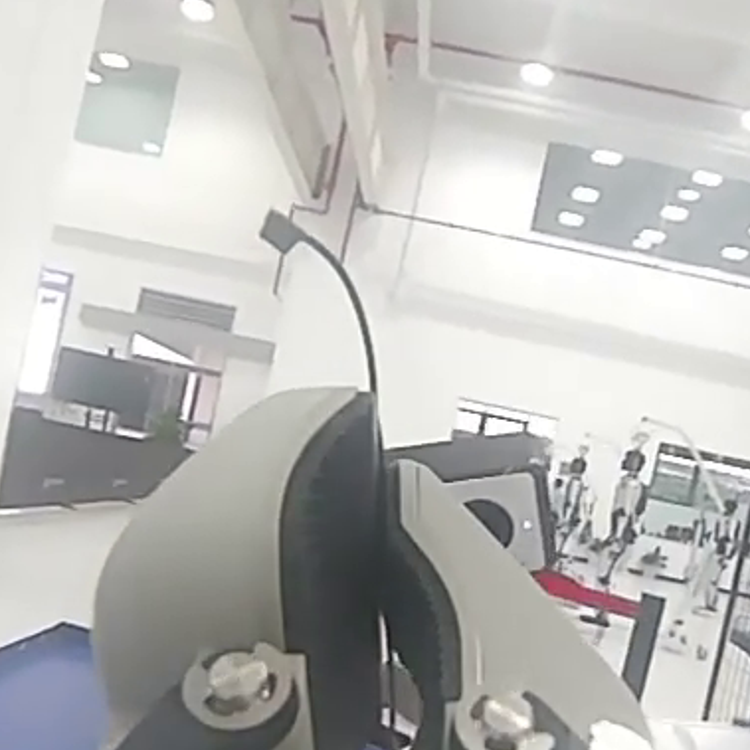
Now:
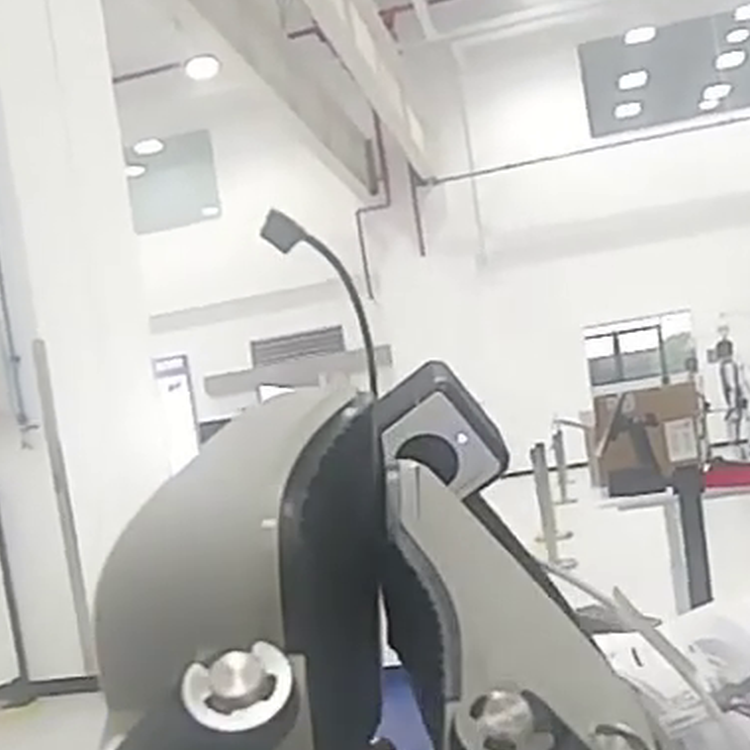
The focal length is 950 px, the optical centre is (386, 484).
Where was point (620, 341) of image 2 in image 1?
[487, 423]
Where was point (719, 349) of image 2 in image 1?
[573, 464]
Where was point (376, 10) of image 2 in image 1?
[382, 31]
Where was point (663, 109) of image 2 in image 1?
[601, 232]
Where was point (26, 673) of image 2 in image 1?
out of view
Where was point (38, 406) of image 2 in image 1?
out of view
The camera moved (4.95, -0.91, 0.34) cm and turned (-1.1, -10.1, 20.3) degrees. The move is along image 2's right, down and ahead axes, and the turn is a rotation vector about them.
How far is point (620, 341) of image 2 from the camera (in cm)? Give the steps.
Same point in image 1: (487, 423)
Lens distortion: small
Corrected for the turn = (487, 423) rotated by (1.1, 10.1, -20.3) degrees = (626, 340)
Disparity in x = 626 - 620 = 6 px, too small to triangulate
Depth ≈ 705.0 cm
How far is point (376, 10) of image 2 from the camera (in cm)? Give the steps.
Same point in image 1: (382, 31)
Lens distortion: small
Corrected for the turn = (382, 31) rotated by (1.1, 10.1, -20.3) degrees = (385, 9)
Disparity in x = 385 - 376 = 9 px, too small to triangulate
Depth ≈ 734.3 cm
